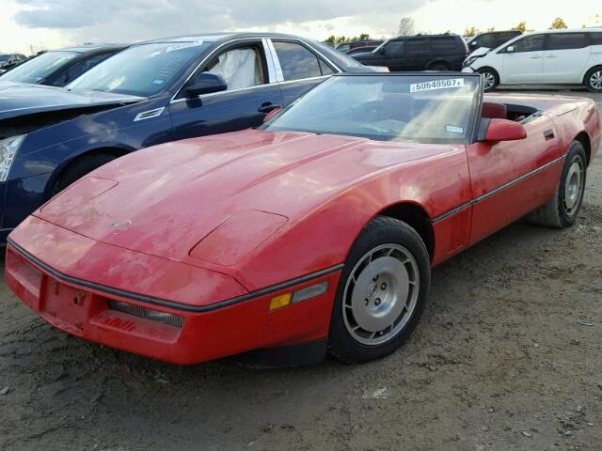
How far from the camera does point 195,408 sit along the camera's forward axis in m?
2.32

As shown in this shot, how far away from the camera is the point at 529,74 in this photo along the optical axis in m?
15.5

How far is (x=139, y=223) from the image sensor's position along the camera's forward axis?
2.37m

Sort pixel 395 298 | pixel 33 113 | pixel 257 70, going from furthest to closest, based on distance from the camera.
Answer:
1. pixel 257 70
2. pixel 33 113
3. pixel 395 298

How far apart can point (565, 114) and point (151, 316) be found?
354cm

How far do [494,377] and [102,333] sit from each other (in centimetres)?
163

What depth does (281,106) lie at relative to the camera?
5.01 metres

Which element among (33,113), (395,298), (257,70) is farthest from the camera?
(257,70)

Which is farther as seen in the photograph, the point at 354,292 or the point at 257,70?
the point at 257,70

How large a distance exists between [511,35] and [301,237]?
65.7 feet

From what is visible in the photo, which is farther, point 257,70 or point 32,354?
point 257,70

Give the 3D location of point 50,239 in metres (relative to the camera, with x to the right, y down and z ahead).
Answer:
(-1.08, 0.06, 2.49)

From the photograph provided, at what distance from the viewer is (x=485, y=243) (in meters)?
4.25

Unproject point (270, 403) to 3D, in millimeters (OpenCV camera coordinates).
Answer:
(-125, 726, 2342)

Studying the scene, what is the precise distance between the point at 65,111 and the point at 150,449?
2671 mm

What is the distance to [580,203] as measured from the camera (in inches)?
184

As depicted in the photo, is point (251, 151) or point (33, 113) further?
point (33, 113)

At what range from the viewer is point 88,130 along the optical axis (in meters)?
3.93

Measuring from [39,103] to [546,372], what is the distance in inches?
140

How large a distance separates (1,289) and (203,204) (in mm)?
1857

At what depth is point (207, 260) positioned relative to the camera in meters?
2.09

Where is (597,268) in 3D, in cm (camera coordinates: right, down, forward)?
(192, 28, 371)

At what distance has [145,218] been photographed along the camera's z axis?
2.39 m
